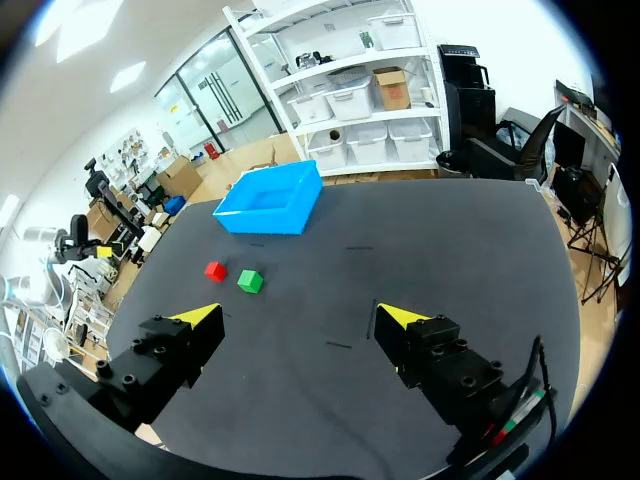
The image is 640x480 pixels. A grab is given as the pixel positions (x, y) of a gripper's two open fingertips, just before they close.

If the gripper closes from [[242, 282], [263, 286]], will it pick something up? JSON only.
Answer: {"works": true}

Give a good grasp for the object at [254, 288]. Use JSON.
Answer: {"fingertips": [[250, 268], [259, 299]]}

